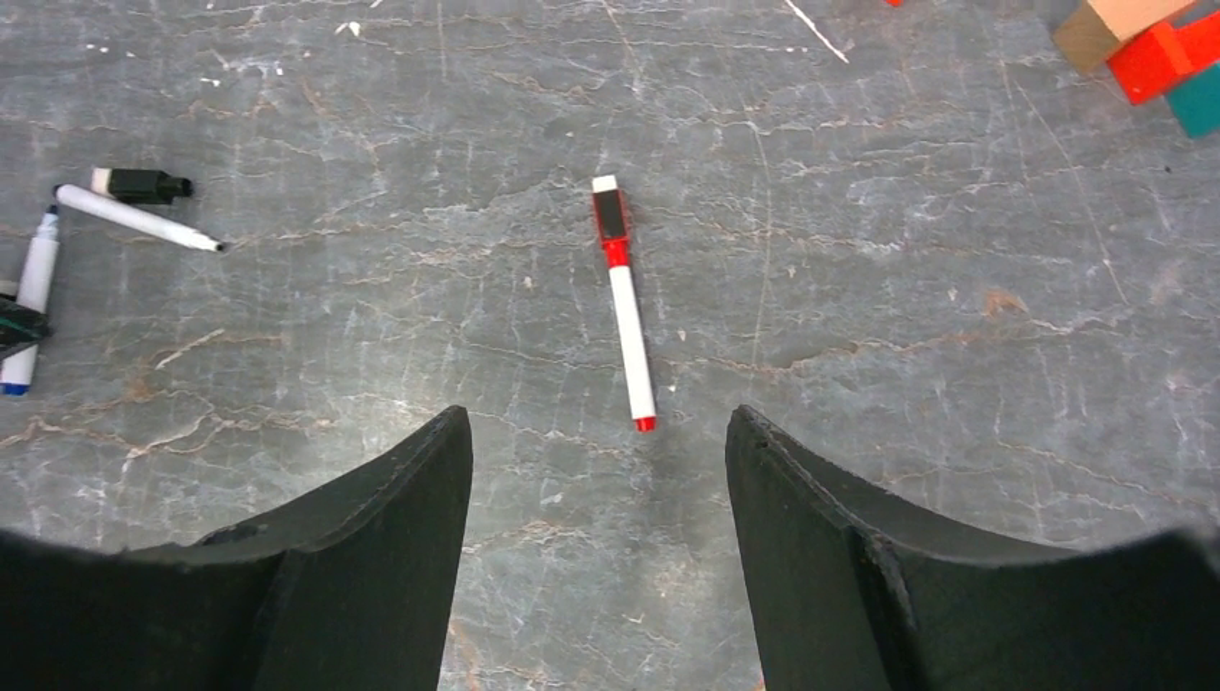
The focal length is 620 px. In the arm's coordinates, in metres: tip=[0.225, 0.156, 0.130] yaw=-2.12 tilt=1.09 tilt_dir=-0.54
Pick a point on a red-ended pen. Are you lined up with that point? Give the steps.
Red-ended pen: pixel (612, 215)
Where the gripper would land if lowered vertically: (610, 442)
Error right in the picture ≈ 0.001 m
Error up in the picture ≈ 0.098 m
Picture right, in the arm's axes = (cos(yaw), sin(yaw)) = (cos(-2.12), sin(-2.12)) = (-0.522, -0.853)
Picture up, in the arm's axes = (-sin(yaw), cos(yaw)) = (0.853, -0.522)
Move = error right * picture right + error up * picture up = 0.001 * (-0.522, -0.853) + 0.098 * (0.853, -0.522) = (0.083, -0.052) m
Goal = tip + move = (0.225, 0.156) + (0.083, -0.052) = (0.308, 0.104) m
Length of the move = sqrt(0.083^2 + (-0.052)^2) = 0.098 m
Lined up (within 0.02 m)? 0.098 >= 0.02, so no
